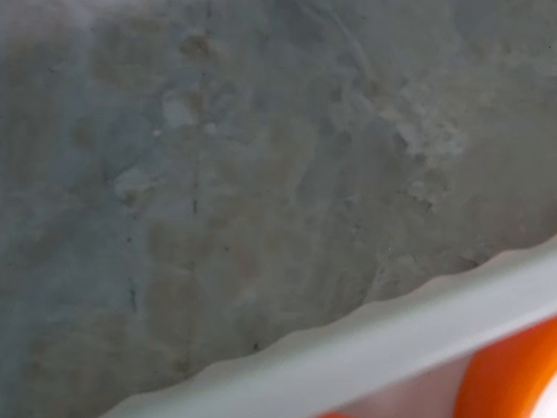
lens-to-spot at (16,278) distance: 4.6 inches
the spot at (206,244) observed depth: 4.5 inches
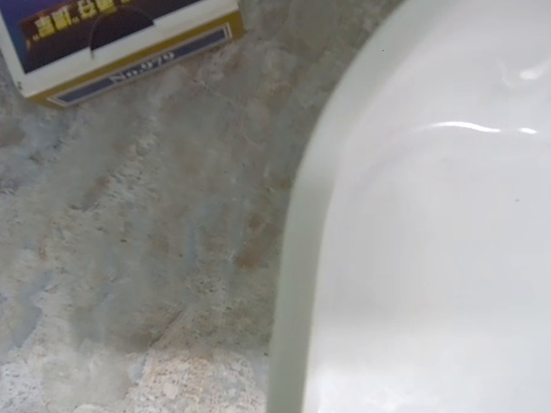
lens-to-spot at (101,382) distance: 5.1 inches
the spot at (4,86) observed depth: 5.0 inches
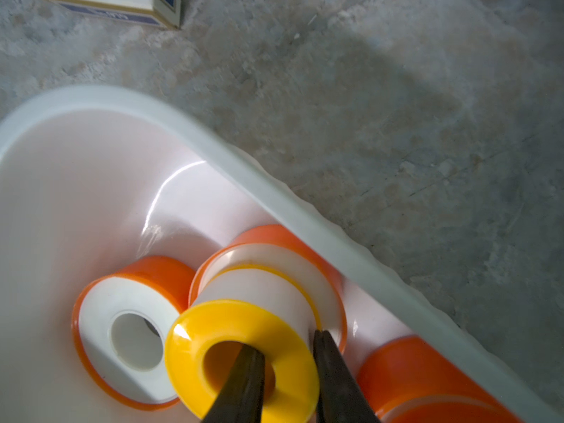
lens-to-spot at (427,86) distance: 4.0 inches
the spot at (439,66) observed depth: 3.9 inches
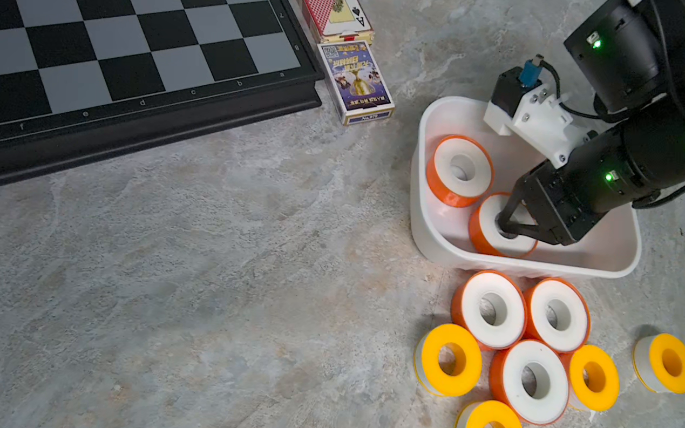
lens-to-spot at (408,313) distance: 13.5 inches
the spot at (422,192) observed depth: 12.7 inches
